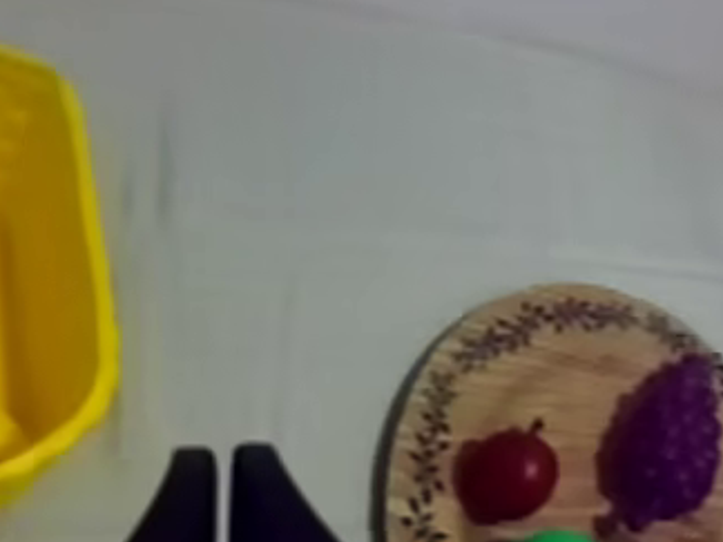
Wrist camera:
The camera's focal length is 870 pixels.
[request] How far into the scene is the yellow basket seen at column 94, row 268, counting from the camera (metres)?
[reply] Depth: 0.36 m.
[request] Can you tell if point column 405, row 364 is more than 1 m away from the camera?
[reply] no
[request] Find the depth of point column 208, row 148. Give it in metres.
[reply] Its depth is about 0.56 m.
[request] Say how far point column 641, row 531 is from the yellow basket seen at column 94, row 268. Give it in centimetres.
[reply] 37 cm
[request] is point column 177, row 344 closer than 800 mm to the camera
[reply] yes
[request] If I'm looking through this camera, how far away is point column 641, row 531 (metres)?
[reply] I'd say 0.51 m.
